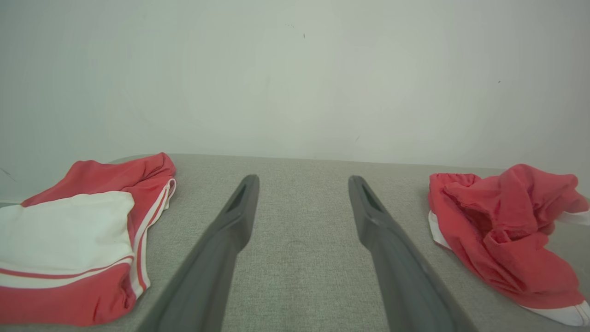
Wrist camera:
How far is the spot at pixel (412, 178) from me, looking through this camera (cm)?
Approximately 42.5 centimetres.
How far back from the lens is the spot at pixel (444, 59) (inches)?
That's 22.5 inches.
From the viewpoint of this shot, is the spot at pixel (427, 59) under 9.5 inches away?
No
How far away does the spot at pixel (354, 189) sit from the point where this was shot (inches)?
Maybe 3.9 inches.
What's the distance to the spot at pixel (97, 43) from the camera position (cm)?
That's 49.7 centimetres.
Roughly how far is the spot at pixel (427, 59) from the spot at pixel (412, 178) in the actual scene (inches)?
About 14.4 inches.
